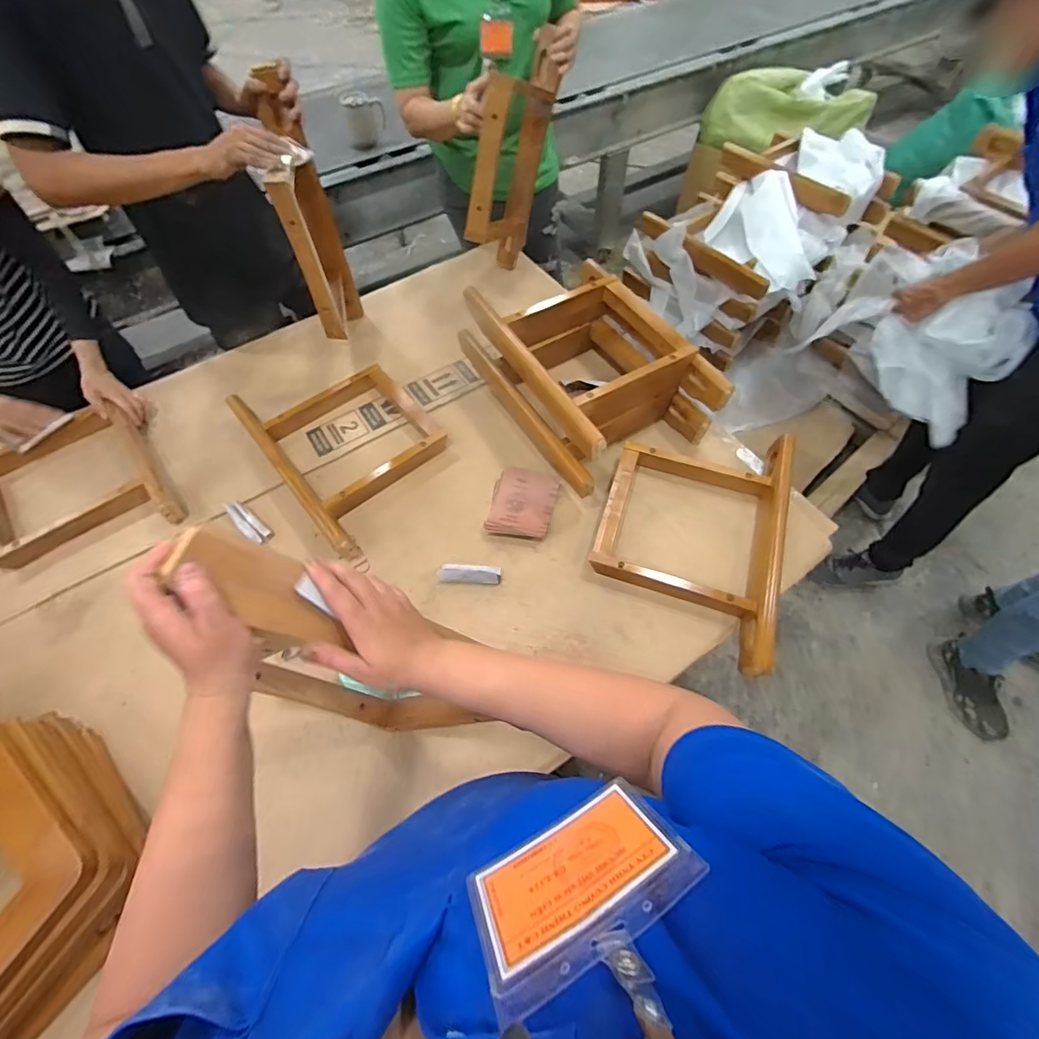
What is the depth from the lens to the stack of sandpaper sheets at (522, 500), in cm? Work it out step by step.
Opposite edges: (532, 471), (512, 538)
Physical size across the view ≈ 14.2 cm
Size in the image = √((532 − 512)² + (538 − 471)²) = 70 px
Focal length ≈ 480 px
Distance = focal length × physical size / size in the image = 480 × 14.2 / 70 = 97.4 cm
